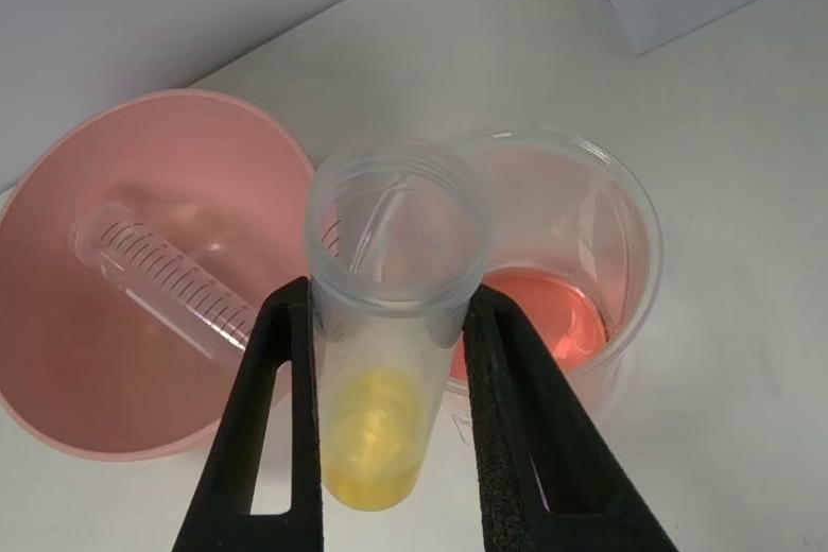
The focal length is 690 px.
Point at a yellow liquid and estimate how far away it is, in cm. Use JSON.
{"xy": [374, 419], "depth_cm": 13.9}
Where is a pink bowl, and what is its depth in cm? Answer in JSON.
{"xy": [185, 154], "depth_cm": 30.3}
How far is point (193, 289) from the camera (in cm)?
28.6
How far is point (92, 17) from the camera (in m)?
0.32
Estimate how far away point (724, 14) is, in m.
0.30
